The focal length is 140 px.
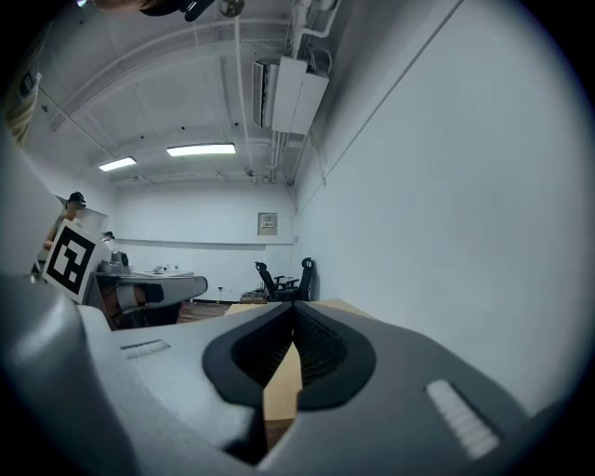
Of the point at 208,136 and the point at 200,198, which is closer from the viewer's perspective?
the point at 208,136

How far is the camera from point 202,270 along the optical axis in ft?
9.075

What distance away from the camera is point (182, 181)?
2.777m

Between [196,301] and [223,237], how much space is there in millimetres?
1649

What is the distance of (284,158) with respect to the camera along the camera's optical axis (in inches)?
100.98

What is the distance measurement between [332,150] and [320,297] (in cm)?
178.3

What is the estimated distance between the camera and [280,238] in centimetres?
310.5

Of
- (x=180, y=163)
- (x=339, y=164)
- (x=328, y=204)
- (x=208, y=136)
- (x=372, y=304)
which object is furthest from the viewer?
(x=180, y=163)

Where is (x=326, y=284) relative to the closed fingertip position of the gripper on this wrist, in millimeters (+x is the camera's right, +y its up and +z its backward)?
(369, -537, -1443)

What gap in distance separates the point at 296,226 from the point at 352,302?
2.273m

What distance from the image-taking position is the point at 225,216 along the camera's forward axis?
2.935 m

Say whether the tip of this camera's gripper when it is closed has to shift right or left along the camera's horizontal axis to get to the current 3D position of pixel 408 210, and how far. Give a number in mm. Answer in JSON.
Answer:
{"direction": "right", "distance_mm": 564}

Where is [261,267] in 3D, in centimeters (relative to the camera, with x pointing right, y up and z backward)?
(-57.2, -57.9, -230.3)

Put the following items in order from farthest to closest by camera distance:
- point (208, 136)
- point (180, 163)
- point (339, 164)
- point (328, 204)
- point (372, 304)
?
point (180, 163), point (208, 136), point (328, 204), point (339, 164), point (372, 304)

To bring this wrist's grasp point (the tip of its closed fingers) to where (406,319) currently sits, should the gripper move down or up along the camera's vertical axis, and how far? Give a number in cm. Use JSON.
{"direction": "down", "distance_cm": 38.0}

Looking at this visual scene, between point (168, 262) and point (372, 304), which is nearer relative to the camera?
point (372, 304)

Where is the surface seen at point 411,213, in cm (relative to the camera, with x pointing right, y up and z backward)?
(55.9, 9.5, -56.1)

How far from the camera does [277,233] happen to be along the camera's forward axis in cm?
310.8

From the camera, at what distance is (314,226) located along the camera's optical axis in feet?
6.564

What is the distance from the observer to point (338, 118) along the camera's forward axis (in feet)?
3.910

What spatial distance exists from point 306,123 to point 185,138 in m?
2.178

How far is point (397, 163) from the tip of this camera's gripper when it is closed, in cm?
87.3

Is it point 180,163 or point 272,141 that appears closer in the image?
point 272,141

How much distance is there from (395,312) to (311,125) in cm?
237.7

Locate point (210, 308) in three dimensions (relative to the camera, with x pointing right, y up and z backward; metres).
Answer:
(-1.794, -1.590, -2.494)

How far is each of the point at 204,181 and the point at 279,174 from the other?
1.804 m

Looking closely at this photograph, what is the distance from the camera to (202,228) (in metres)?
2.802
